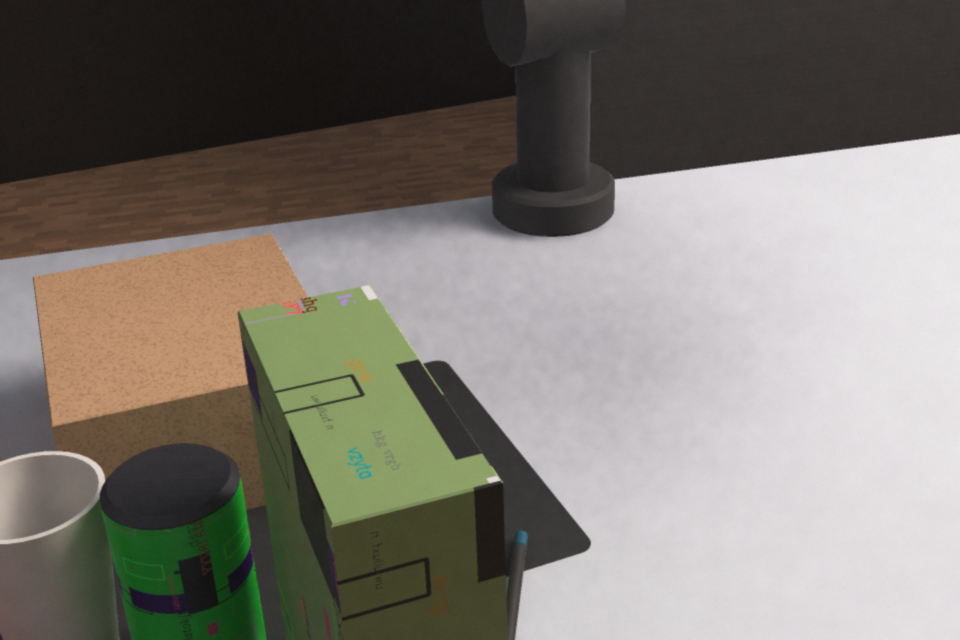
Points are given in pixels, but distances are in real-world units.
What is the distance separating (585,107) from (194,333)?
0.454 meters

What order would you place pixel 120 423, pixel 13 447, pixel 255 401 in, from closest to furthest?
pixel 255 401
pixel 120 423
pixel 13 447

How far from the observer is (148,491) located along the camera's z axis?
22.10 inches

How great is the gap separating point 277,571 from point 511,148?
243.7cm

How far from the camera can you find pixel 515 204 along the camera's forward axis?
1.077m

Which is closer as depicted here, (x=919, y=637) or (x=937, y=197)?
(x=919, y=637)

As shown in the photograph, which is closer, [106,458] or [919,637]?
[919,637]

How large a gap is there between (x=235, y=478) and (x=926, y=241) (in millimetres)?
713

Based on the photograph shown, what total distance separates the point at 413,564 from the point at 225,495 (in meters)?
0.177

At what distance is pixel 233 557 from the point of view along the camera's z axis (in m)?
0.573

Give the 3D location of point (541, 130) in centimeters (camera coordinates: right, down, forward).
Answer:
(5.4, -16.8, 105.7)

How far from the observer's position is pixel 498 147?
9.729 ft

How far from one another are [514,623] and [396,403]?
0.232 meters

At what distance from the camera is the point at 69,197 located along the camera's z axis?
2.772m

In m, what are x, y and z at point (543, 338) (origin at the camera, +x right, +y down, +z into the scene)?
(0.049, 0.014, 0.922)

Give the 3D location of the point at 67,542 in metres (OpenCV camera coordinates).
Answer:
(-0.197, 0.106, 0.571)

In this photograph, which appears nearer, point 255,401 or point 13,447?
point 255,401

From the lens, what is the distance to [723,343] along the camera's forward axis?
2.973ft

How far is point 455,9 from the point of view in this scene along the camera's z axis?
10.267 feet

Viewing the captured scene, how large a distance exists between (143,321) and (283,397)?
0.345m

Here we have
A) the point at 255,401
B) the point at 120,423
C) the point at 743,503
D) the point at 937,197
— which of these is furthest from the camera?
the point at 937,197

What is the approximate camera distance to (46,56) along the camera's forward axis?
277.4 cm

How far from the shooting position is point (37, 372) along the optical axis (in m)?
0.901
